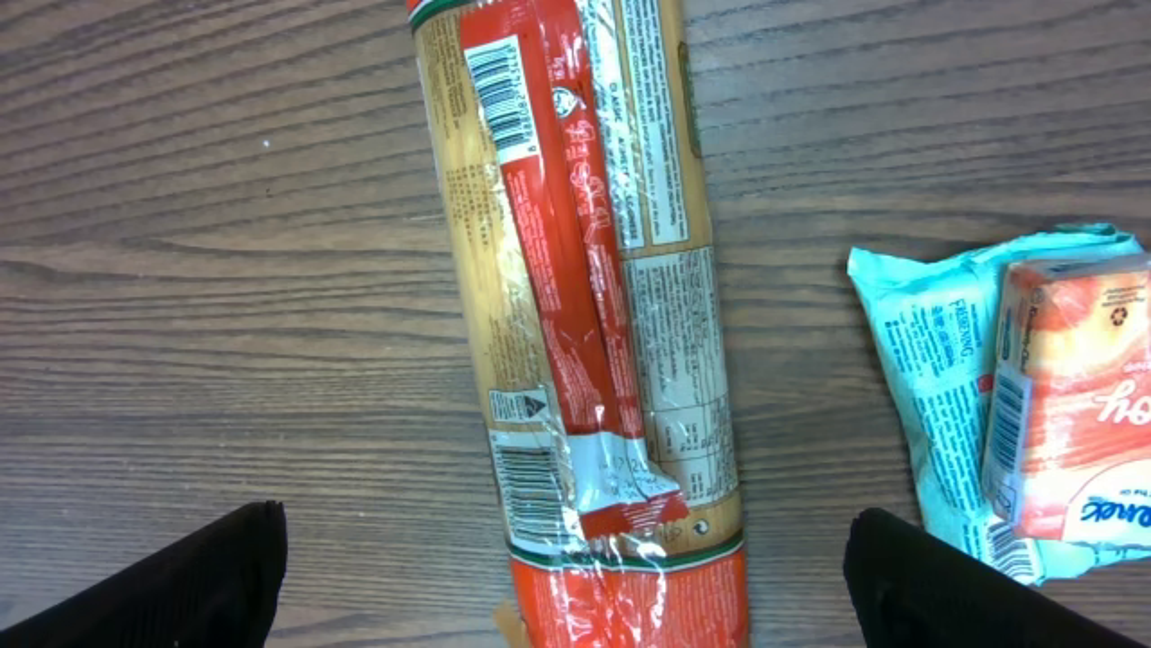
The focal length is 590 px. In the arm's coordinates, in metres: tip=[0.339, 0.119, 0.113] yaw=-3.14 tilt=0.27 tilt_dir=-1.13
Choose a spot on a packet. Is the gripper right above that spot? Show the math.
Packet: pixel (1069, 434)
Where the gripper would land: (602, 390)
Gap right in the picture ≈ 0.121 m
Gap up in the picture ≈ -0.002 m
Picture right, in the arm's axes = (cos(yaw), sin(yaw)) = (cos(-3.14), sin(-3.14)) = (-1.000, -0.002)
Picture up, in the arm's axes = (-sin(yaw), cos(yaw)) = (0.002, -1.000)
Move = gap right × picture right + gap up × picture up = 0.121 × (-1.000, -0.002) + (-0.002) × (0.002, -1.000) = (-0.121, 0.002) m
Target = tip + move = (0.339, 0.119) + (-0.121, 0.002) = (0.218, 0.121) m
Length of the move = √((-0.121)² + 0.002²) = 0.121 m
Lined up (within 0.02 m)? 0.121 ≥ 0.02, so no
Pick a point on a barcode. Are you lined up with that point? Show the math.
Barcode: pixel (493, 60)
Where the gripper would land: (602, 390)
Gap right in the picture ≈ -0.032 m
Gap up in the picture ≈ 0.093 m
Picture right, in the arm's axes = (cos(yaw), sin(yaw)) = (cos(-3.14), sin(-3.14)) = (-1.000, -0.002)
Picture up, in the arm's axes = (-sin(yaw), cos(yaw)) = (0.002, -1.000)
Move = gap right × picture right + gap up × picture up = -0.032 × (-1.000, -0.002) + 0.093 × (0.002, -1.000) = (0.032, -0.093) m
Target = tip + move = (0.339, 0.119) + (0.032, -0.093) = (0.371, 0.026) m
Length of the move = √(0.032² + (-0.093)²) = 0.098 m
Lined up (within 0.02 m)? 0.098 ≥ 0.02, so no
